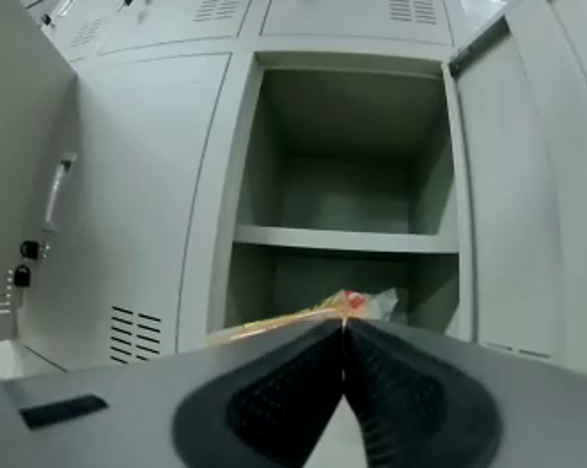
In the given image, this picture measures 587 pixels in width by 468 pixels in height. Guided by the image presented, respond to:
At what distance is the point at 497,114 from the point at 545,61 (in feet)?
0.23

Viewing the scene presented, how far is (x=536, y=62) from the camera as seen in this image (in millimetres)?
134

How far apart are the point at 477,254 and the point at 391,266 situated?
0.43 m

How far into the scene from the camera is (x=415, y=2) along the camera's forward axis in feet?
0.87

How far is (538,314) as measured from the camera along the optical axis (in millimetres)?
153

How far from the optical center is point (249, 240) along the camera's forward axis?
0.32 m

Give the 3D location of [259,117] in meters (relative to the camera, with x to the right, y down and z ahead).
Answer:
(-0.055, -0.172, 0.382)

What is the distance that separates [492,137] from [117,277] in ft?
1.36

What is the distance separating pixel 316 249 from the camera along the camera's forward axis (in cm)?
33.1

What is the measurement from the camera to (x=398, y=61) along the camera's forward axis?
266mm

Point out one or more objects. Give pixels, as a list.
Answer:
- packet (346,304)

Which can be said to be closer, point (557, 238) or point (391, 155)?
point (557, 238)

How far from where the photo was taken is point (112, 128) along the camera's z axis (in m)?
0.31

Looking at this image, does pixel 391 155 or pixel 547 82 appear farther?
pixel 391 155

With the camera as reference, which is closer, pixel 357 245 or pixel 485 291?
pixel 485 291

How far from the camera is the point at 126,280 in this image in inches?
10.95

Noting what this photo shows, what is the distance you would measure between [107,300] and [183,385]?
29.2cm

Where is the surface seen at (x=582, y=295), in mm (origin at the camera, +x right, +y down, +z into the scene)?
(184, 51, 116)
